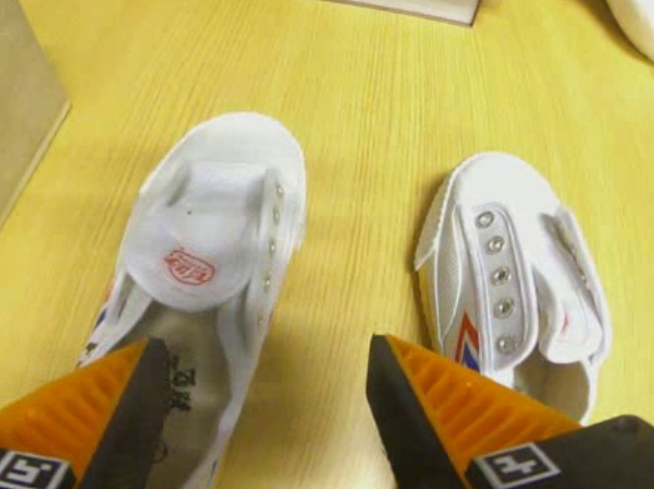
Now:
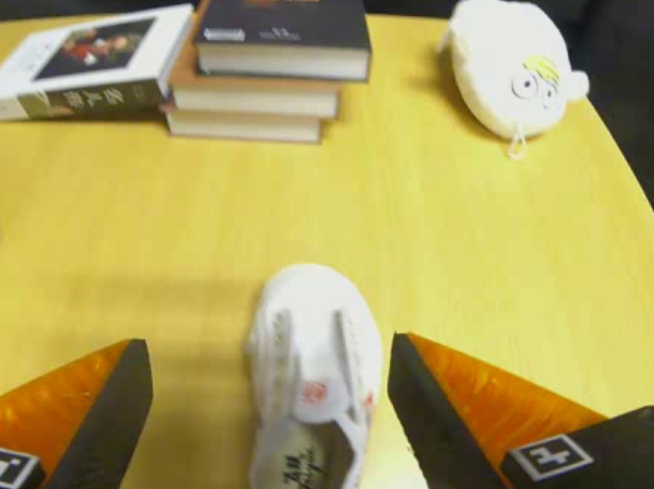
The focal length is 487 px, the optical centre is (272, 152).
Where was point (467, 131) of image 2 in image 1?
[617, 46]
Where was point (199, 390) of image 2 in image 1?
[348, 307]
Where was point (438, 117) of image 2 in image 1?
[587, 27]
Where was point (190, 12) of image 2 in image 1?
out of view
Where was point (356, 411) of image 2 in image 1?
[584, 341]
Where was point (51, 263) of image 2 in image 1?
[137, 132]
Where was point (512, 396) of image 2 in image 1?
on the gripper
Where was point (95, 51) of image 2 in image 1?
out of view
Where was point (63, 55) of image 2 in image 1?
out of view
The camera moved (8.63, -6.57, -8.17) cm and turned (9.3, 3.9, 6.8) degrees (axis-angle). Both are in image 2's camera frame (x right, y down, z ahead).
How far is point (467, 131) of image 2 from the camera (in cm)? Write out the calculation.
Same point in image 1: (617, 46)
Lens distortion: too large to triangulate
Depth ≈ 50.8 cm
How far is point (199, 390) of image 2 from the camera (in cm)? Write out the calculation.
Same point in image 1: (348, 307)
Lens distortion: too large to triangulate
Depth ≈ 30.9 cm
